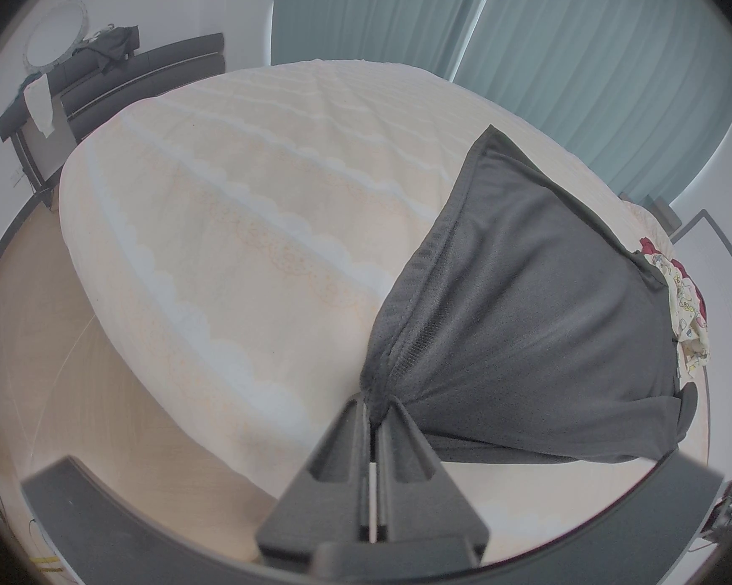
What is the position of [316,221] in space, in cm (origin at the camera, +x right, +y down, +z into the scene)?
(-3.1, -4.4, 13.2)

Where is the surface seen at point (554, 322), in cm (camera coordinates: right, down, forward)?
(13.6, 2.3, 12.6)

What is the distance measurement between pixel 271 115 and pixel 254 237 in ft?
0.672

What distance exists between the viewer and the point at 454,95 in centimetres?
51.9

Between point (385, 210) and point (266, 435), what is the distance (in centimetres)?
14.8

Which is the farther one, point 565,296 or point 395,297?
point 565,296

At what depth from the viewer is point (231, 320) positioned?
94mm

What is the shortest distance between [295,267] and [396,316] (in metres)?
0.059

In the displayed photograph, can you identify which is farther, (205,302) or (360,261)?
(360,261)

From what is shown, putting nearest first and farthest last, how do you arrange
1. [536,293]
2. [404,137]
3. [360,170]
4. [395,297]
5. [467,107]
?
[395,297] < [536,293] < [360,170] < [404,137] < [467,107]

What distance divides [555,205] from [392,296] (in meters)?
0.278

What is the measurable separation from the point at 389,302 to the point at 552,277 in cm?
15.2

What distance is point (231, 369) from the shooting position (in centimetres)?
8.5

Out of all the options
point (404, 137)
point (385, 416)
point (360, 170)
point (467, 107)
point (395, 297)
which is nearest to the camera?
point (385, 416)

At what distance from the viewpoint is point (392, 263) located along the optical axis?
0.419 feet

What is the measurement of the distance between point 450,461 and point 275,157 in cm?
24.2

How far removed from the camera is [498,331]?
0.118m

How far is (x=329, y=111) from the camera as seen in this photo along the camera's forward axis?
0.757 ft

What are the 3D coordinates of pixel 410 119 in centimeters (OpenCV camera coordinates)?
(6.6, -26.1, 27.0)

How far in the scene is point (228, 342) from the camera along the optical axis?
0.089m

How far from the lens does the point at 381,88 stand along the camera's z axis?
356 millimetres

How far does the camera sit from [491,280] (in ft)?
0.435

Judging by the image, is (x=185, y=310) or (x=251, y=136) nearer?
(x=185, y=310)
